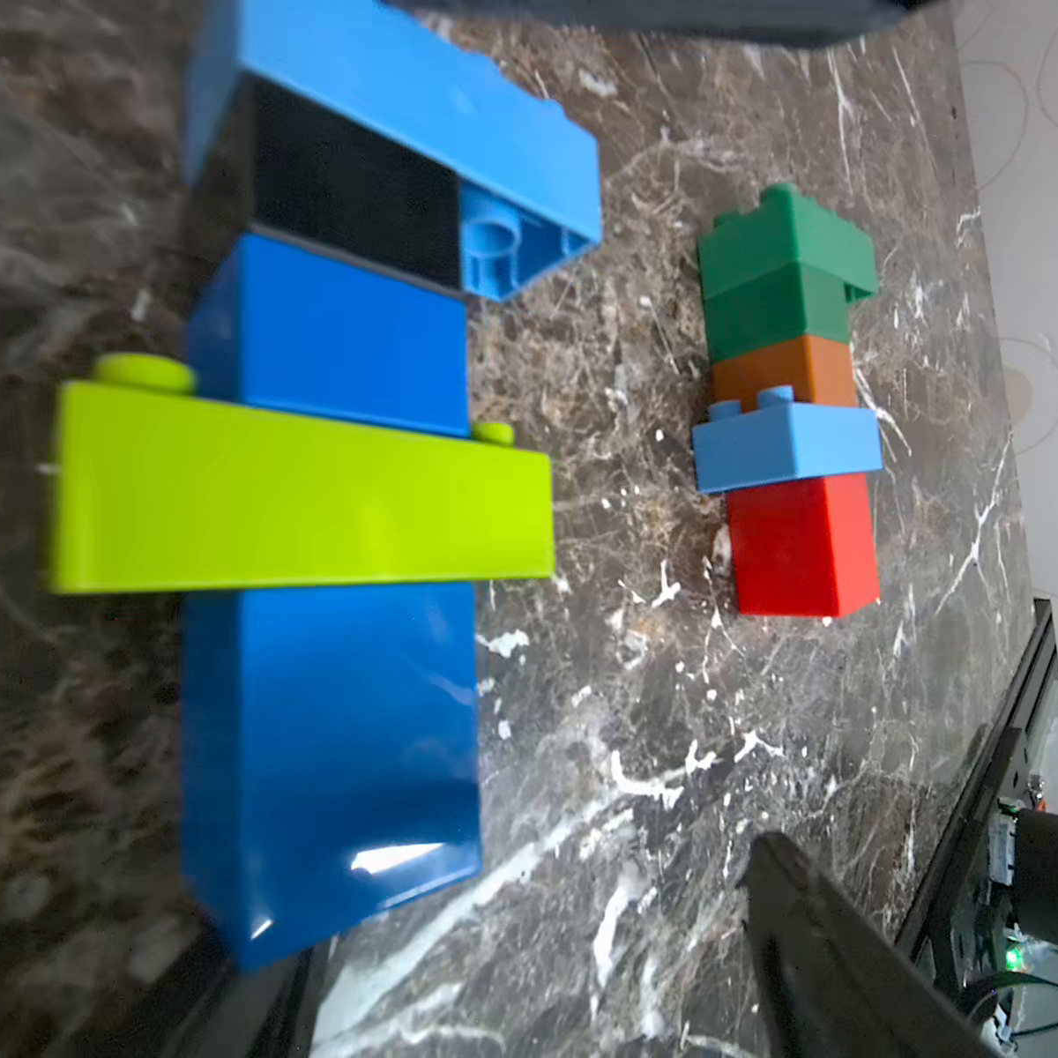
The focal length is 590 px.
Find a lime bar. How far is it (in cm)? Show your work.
Location: (300, 495)
Endpoints: (53, 475), (551, 465)
Span in the image = √((551 − 53)² + (475 − 465)²) = 498 px
True span ≈ 6.3 cm
Distance from the camera = focal length × true span ÷ span in the image = 590 × 6.3 ÷ 498 = 7.5 cm
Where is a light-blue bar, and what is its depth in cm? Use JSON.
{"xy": [401, 100], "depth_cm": 8.3}
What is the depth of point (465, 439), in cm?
8.8
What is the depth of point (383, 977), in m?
0.106
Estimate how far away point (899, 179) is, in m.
0.345
